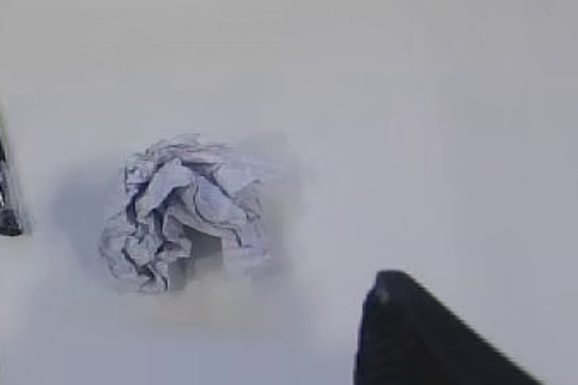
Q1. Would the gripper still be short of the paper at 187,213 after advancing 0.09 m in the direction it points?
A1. yes

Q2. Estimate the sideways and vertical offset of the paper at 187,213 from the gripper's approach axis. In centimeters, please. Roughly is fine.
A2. Go 1 cm right and 10 cm down.

